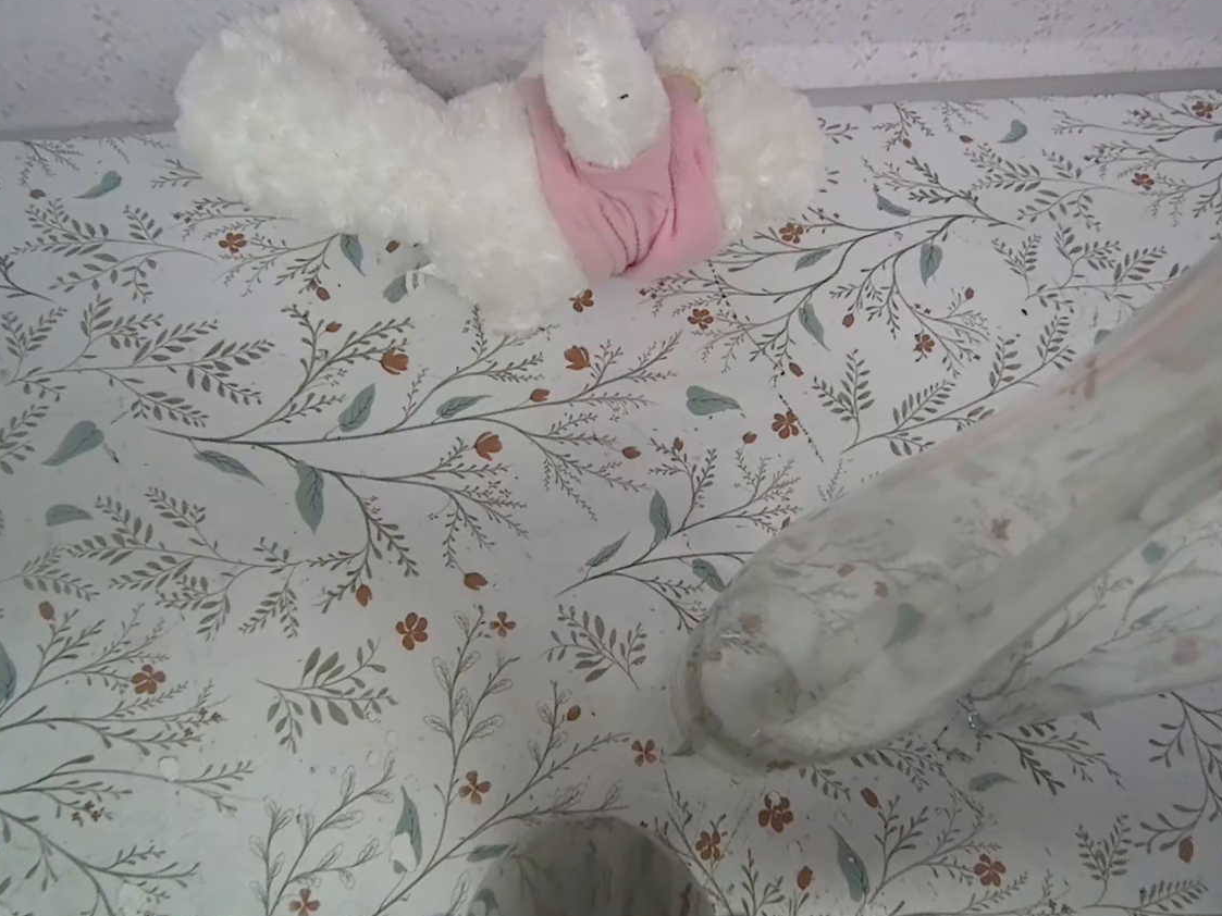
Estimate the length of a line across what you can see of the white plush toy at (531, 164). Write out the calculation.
True span ≈ 30.5 cm
Edge pixels: (187, 157), (822, 171)
Span in pixels = √((822 - 187)² + (171 - 157)²) = 635 px
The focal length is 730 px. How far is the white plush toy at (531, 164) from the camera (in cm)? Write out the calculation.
Depth = focal length · true span / span in pixels = 730 · 30.5 / 635 = 35.1 cm
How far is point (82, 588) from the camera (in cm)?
35.8
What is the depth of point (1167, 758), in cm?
36.5
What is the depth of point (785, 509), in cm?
39.6
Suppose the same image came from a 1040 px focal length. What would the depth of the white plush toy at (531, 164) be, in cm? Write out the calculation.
Depth = focal length · true span / span in pixels = 1040 · 30.5 / 635 = 50.0 cm
